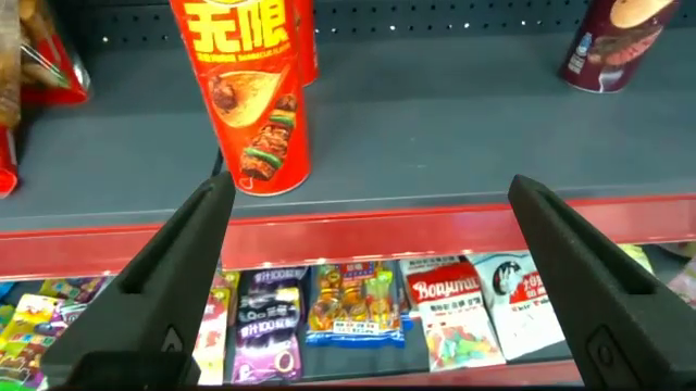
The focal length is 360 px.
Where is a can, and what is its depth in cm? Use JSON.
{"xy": [237, 32], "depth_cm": 19.0}
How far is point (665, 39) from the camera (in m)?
0.456
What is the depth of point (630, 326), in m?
0.072
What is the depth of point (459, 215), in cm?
26.4
